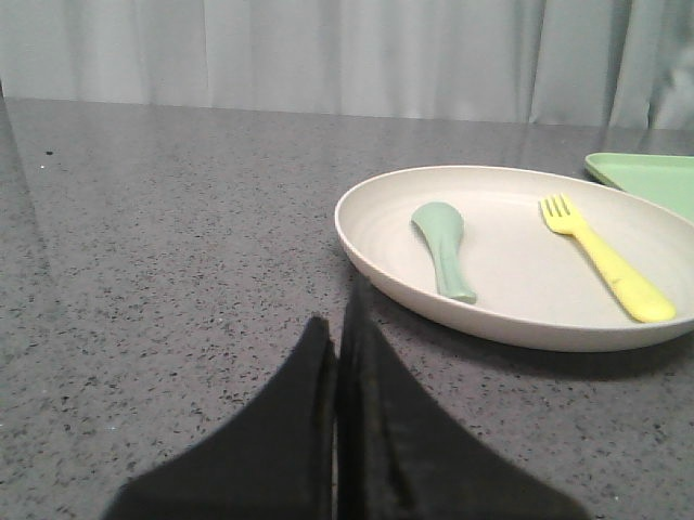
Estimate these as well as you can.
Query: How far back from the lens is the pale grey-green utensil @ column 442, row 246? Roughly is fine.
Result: 0.34 m
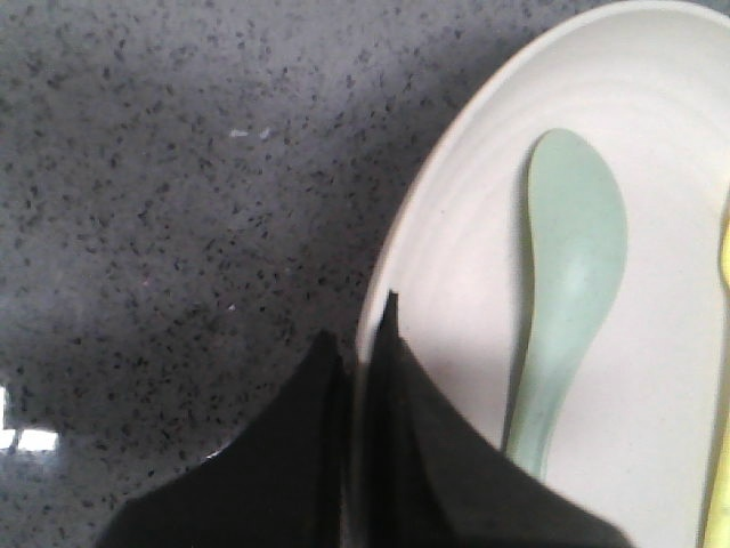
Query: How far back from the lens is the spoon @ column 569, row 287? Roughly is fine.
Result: 0.18 m
